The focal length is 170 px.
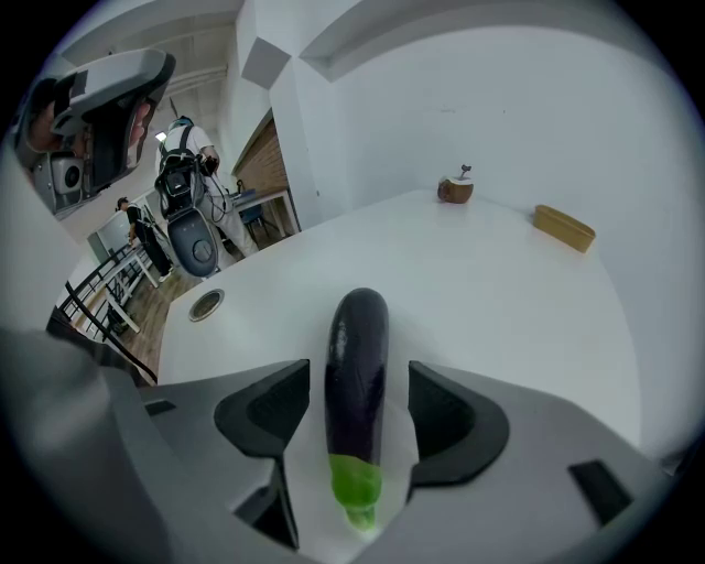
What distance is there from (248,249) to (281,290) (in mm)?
1378

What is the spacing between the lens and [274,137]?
4.551ft

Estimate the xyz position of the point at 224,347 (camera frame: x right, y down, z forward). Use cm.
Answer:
(-15.0, 7.6, 15.3)

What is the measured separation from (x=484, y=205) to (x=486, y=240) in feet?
0.867

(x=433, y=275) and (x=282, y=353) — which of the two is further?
(x=433, y=275)

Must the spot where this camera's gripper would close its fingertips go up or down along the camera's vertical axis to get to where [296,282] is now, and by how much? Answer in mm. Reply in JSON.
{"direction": "up", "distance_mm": 50}

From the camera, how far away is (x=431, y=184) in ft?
1.858

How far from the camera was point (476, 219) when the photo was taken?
1.103 ft

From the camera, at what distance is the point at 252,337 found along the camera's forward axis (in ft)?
0.534

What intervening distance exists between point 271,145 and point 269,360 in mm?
2366

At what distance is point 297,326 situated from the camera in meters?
0.170

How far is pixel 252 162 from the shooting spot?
229.7cm

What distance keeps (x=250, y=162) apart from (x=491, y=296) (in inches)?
148.61

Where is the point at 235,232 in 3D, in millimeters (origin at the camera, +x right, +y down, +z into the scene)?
(-963, -379, 1131)

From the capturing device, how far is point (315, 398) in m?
0.114

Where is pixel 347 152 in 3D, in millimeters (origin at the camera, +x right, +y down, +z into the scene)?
(-48, -715, 796)

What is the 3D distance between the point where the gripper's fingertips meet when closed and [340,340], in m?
0.014

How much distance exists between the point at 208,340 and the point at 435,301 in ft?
0.910

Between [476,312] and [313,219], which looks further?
[313,219]

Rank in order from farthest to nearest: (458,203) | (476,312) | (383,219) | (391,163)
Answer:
(391,163) > (458,203) > (383,219) > (476,312)

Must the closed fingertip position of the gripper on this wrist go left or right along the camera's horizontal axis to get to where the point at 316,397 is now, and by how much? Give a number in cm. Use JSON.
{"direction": "left", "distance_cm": 2.4}

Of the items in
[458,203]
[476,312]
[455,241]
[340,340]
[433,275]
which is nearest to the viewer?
[340,340]

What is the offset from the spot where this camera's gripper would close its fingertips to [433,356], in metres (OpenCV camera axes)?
(0.074, 0.013, 0.024)

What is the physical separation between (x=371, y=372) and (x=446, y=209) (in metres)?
0.450

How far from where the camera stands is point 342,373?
3.74 inches

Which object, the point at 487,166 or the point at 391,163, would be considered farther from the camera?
the point at 391,163

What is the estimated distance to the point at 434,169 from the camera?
523 millimetres
